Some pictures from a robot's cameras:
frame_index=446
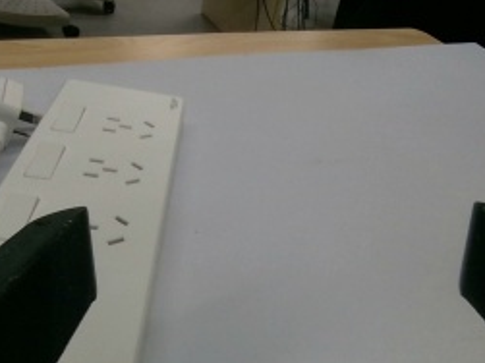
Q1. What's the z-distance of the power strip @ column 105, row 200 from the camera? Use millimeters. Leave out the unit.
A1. 220

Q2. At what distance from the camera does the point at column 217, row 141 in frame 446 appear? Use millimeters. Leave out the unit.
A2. 320

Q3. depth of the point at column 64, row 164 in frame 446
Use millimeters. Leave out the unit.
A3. 234

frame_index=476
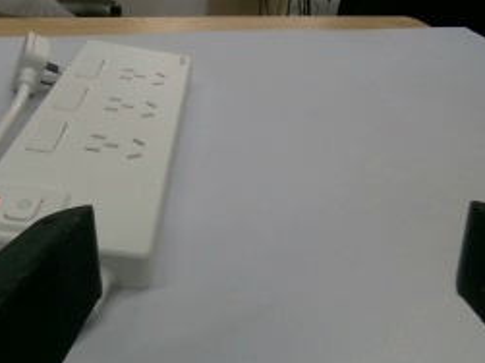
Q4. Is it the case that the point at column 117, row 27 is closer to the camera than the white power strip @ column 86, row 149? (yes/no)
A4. No.

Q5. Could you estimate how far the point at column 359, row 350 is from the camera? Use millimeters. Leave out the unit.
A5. 196

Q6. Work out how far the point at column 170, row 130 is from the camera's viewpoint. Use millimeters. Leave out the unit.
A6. 263

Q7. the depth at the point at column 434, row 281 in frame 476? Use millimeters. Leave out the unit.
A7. 240

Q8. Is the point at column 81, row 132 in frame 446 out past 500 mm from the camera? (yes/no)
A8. No.

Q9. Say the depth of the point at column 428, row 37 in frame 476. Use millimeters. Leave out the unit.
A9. 590

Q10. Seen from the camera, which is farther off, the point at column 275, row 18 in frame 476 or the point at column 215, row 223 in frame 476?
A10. point at column 275, row 18 in frame 476

